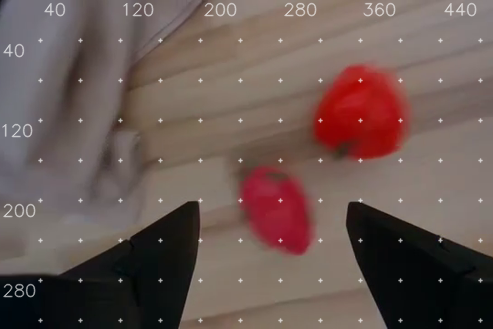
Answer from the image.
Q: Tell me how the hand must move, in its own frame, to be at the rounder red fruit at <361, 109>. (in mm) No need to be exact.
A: 56 millimeters to the right, 28 millimeters up and 78 millimeters forward
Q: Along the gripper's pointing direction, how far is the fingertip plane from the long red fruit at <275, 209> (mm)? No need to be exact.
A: 78 millimeters
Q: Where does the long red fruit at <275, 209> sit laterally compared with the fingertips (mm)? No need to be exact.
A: 8 millimeters to the right
